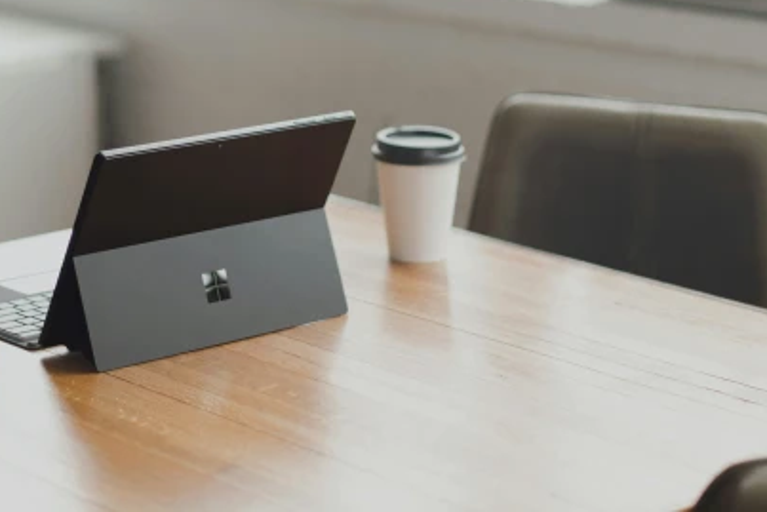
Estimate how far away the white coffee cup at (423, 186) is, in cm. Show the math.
Opposite edges: (417, 125), (417, 264)
True size ≈ 15.5 cm
Size in pixels = 264 - 125 = 139 px
Focal length ≈ 1960 px
Distance from the camera = focal length × true size / size in pixels = 1960 × 15.5 / 139 = 218.6 cm
